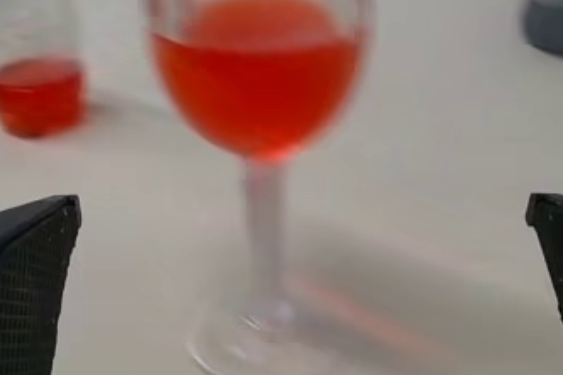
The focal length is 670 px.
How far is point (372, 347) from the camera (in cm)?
26.3
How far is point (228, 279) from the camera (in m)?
0.301
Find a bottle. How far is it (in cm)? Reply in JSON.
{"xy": [26, 26], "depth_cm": 39.8}
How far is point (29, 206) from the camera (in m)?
0.092
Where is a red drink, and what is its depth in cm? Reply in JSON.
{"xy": [258, 72], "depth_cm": 18.9}
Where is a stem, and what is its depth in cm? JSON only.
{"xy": [267, 309], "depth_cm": 26.6}
